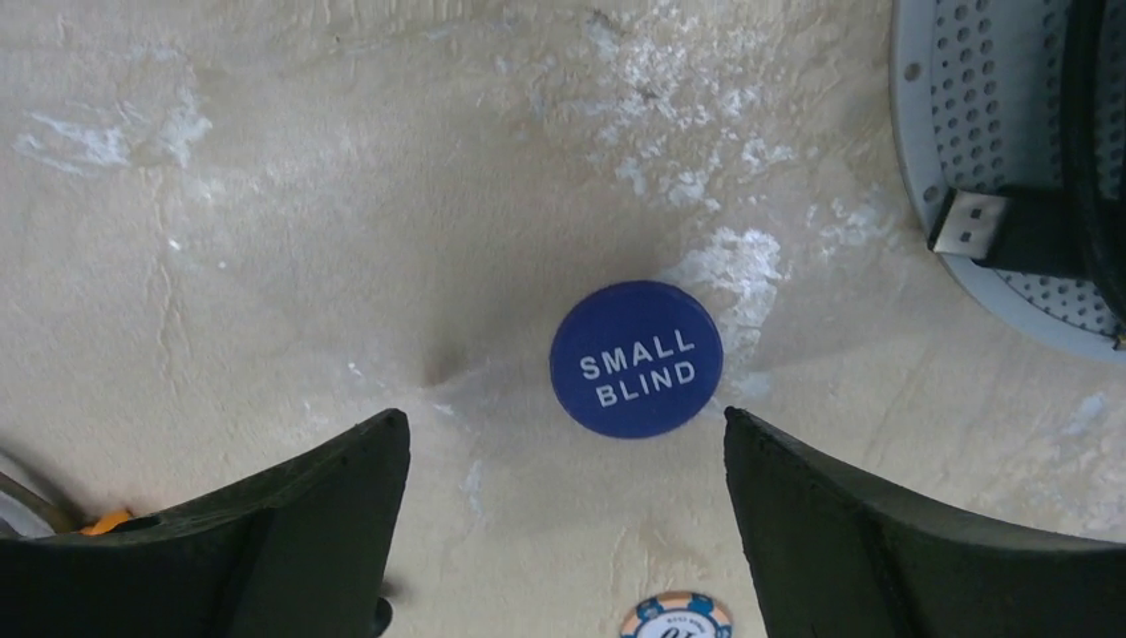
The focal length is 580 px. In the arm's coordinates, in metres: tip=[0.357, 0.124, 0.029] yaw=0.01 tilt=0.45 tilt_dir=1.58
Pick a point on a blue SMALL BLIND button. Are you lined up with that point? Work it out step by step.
Blue SMALL BLIND button: pixel (639, 346)
Spot straight below the gripper: (566, 408)
Error right in the image ≈ 0.019 m
Error up in the image ≈ 0.020 m
Image right, in the arm's axes = (cos(yaw), sin(yaw)) = (cos(0.01), sin(0.01)) = (1.000, 0.010)
Image up, in the arm's axes = (-sin(yaw), cos(yaw)) = (-0.010, 1.000)
Move = error right * image right + error up * image up = 0.019 * (1.000, 0.010) + 0.020 * (-0.010, 1.000) = (0.019, 0.020) m
New position = tip + move = (0.357, 0.124) + (0.019, 0.020) = (0.376, 0.144) m
Distance to move = sqrt(0.019^2 + 0.020^2) = 0.028 m
Lined up (within 0.02 m)? 0.028 >= 0.02, so no
